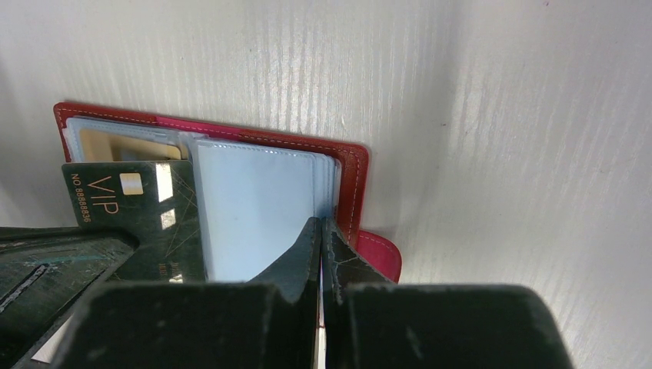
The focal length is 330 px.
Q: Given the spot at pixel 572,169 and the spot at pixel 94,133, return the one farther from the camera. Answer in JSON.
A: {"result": "spot at pixel 94,133"}
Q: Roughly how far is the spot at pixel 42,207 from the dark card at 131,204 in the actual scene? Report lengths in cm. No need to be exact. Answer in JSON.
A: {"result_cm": 10}
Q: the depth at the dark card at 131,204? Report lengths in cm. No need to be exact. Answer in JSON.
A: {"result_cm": 16}
